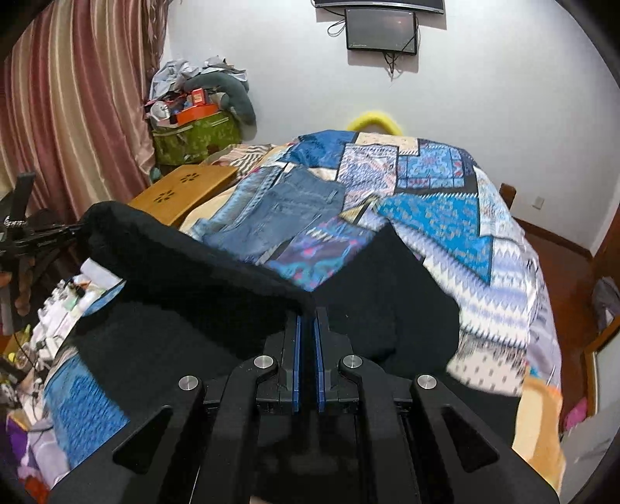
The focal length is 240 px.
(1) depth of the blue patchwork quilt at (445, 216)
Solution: 40.6 cm
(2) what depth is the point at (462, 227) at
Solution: 41.6 cm
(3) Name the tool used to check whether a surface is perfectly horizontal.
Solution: A spirit level
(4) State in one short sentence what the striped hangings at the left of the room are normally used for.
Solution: Curtains are normally used to cover a window and block light or give privacy.
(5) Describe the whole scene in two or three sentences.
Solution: A bed covered with a patchwork quilt stands in a room with a pale wall and striped curtains on the left. A black piece of fabric is held up over the bed in front of the camera, with a blue denim item lying behind it. A screen-like black panel is mounted high on the wall, and assorted items are piled in the far left corner.
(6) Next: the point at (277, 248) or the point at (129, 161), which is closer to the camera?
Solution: the point at (277, 248)
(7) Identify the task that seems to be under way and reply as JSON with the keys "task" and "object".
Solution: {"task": "handling and spreading out or folding a piece of cloth", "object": "black fabric item"}
